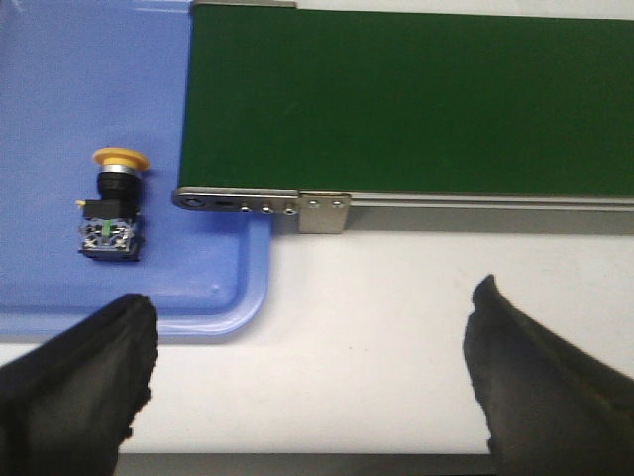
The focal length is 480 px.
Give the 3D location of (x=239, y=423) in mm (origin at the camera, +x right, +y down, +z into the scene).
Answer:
(-51, 136, 319)

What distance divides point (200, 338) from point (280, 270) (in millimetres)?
73

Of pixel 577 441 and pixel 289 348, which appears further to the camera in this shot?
pixel 289 348

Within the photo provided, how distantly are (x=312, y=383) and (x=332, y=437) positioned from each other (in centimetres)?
3.6

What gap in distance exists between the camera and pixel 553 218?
0.383 m

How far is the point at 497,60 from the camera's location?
35.0 cm

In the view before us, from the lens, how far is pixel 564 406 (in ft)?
0.245

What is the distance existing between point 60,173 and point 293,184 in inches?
7.63

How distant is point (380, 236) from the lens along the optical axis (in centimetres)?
37.2

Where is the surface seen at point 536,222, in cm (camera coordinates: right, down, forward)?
(17.1, 0.5, 38.2)

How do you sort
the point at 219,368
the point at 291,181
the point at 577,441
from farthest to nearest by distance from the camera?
1. the point at 219,368
2. the point at 291,181
3. the point at 577,441

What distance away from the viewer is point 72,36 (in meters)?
0.421

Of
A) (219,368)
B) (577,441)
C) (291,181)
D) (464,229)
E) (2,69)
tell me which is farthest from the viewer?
(2,69)

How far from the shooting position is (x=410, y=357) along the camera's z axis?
0.340 m

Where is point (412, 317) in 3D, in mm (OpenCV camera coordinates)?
(68, 73, 351)

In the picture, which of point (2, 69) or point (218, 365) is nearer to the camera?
point (218, 365)

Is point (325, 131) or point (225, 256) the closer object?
point (325, 131)

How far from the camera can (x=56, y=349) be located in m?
0.081

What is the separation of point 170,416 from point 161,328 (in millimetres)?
59

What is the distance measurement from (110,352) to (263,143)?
0.242 m

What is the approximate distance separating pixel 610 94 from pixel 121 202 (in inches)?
13.75

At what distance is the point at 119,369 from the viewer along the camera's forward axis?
91 mm

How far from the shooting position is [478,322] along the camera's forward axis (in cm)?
10.6
